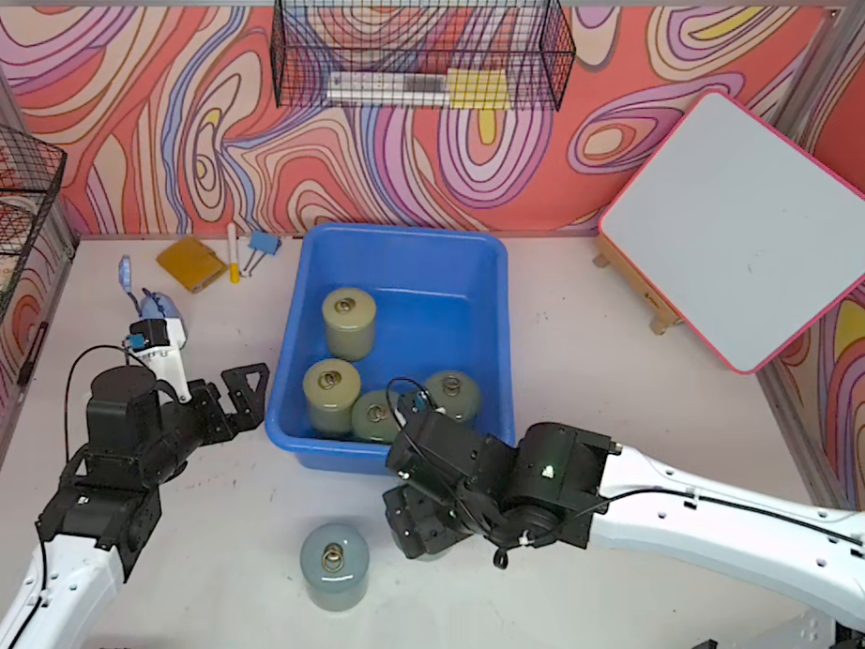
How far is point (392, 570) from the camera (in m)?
0.86
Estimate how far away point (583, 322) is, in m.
1.11
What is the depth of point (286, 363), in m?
0.91
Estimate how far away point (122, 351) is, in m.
0.68
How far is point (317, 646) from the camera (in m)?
0.82
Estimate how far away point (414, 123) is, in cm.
110.1
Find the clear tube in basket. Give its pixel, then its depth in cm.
(391, 89), 83.6 cm
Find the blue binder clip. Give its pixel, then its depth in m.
(261, 244), 1.209 m
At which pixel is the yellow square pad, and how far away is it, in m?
(190, 262), 1.180 m
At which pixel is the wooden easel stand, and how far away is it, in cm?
(610, 252), 113.2 cm
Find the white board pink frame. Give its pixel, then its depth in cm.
(750, 251), 97.8 cm
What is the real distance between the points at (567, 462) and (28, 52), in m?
0.93
